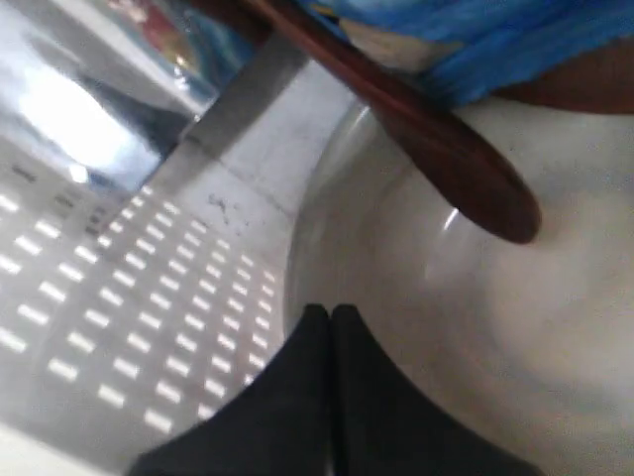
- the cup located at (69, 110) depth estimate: 0.141 metres
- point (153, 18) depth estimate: 0.132 metres
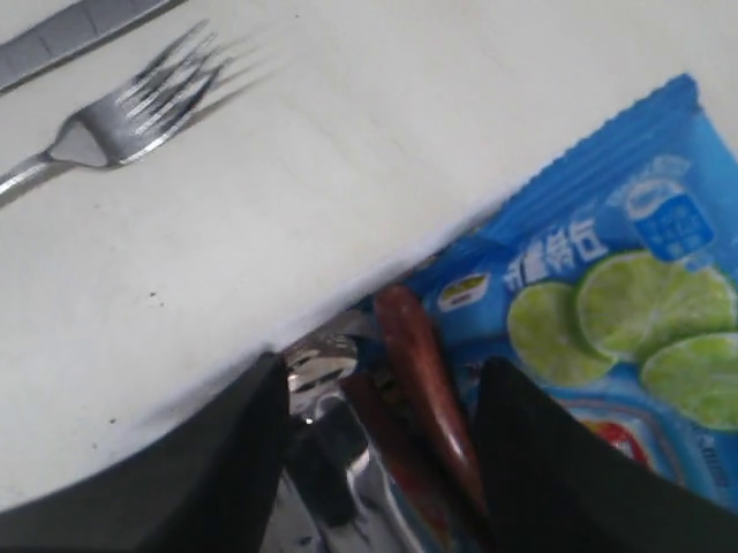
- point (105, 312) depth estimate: 0.200 metres
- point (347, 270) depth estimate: 0.215 metres
